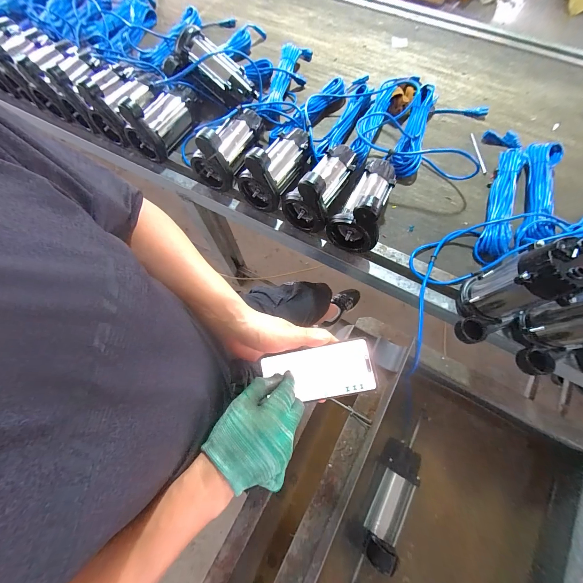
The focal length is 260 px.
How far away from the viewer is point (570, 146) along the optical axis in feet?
2.600

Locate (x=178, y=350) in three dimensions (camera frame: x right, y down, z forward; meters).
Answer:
(-0.119, 0.062, 0.270)

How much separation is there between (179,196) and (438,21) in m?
1.232

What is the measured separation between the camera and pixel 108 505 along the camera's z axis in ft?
0.664

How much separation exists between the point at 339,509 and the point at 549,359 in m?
0.526

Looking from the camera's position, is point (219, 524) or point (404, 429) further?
point (219, 524)

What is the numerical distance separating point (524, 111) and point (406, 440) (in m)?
1.087

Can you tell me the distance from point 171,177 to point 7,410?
2.576 ft

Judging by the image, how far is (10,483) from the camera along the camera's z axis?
0.146 metres

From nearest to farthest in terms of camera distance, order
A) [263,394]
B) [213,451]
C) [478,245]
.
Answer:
[213,451]
[263,394]
[478,245]

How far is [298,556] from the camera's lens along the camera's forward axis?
1.532 feet

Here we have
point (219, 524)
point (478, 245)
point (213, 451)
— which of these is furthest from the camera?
point (219, 524)

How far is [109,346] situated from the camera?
197 millimetres

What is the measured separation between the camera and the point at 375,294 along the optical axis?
4.721ft

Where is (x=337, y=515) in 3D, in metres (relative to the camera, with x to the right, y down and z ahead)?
(0.085, 0.418, 0.478)

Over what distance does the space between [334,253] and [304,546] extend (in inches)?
23.97

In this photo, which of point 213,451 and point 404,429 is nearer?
point 213,451

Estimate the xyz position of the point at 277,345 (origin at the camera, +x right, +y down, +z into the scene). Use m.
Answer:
(-0.019, 0.072, 0.339)

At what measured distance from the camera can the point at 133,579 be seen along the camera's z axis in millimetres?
250

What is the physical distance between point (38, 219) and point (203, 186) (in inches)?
25.22

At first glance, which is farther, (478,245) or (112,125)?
(112,125)

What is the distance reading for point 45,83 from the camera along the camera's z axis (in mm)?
758

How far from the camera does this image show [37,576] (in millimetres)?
159
